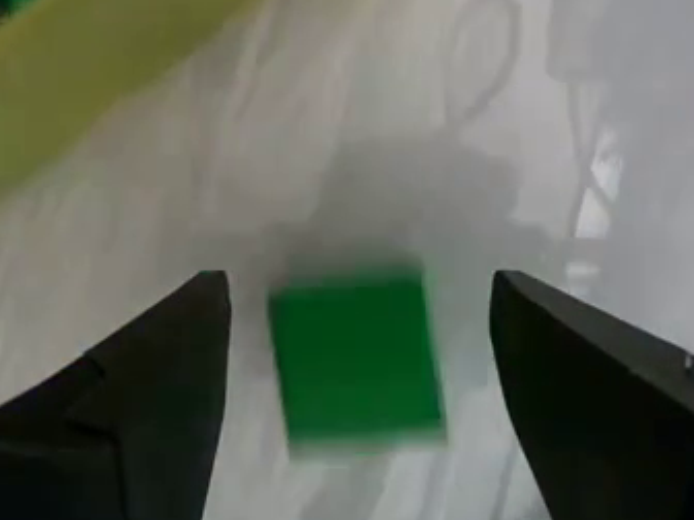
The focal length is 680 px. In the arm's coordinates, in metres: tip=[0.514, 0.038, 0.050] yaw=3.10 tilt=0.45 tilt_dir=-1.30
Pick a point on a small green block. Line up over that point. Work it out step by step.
Small green block: at (350, 355)
Where the gripper would land: (357, 301)
Gap right in the picture ≈ -0.002 m
Gap up in the picture ≈ -0.010 m
Picture right, in the arm's axes = (cos(yaw), sin(yaw)) = (cos(3.10), sin(3.10)) = (-0.999, 0.042)
Picture up, in the arm's axes = (-sin(yaw), cos(yaw)) = (-0.042, -0.999)
Move = gap right × picture right + gap up × picture up = -0.002 × (-0.999, 0.042) + (-0.010) × (-0.042, -0.999) = (0.002, 0.010) m
Goal = tip + move = (0.514, 0.038) + (0.002, 0.010) = (0.516, 0.048) m
Length of the move = √(0.002² + 0.010²) = 0.010 m
Already lined up (within 0.02 m)? 0.010 < 0.02, so yes
